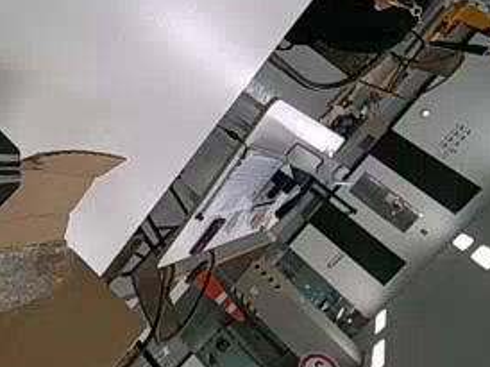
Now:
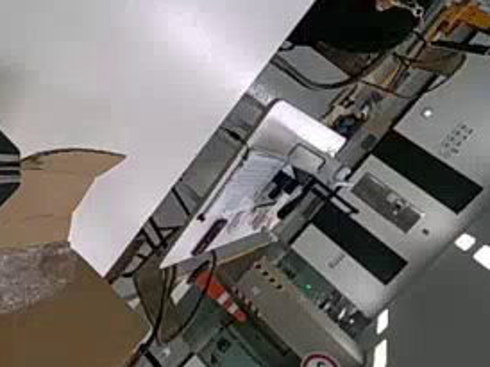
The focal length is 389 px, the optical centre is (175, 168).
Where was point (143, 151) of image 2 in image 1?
[142, 151]
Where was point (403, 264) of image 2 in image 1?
[401, 264]
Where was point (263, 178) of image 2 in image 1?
[262, 177]
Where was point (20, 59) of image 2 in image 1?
[17, 56]
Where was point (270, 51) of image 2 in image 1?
[268, 49]
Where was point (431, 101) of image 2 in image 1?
[430, 101]
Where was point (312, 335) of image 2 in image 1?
[310, 335]
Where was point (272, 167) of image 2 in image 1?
[271, 166]
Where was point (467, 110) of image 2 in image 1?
[465, 110]
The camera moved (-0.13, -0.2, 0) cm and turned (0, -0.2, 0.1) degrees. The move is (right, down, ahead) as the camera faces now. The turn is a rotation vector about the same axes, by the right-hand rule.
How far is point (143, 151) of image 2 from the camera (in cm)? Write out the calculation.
In image 1: (142, 151)
Lens distortion: small
Without the rotation = (142, 151) rotated by (0, 0.2, -0.1) degrees = (143, 151)
Parallax in x = 143 - 143 = 0 px, too small to triangulate
Depth by eye ≈ 45.5 cm
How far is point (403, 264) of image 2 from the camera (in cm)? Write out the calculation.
In image 1: (401, 264)
Lens distortion: small
Without the rotation = (401, 264) rotated by (0, 0.2, -0.1) degrees = (403, 264)
Parallax in x = 403 - 403 = 0 px, too small to triangulate
Depth by eye ≈ 830.6 cm
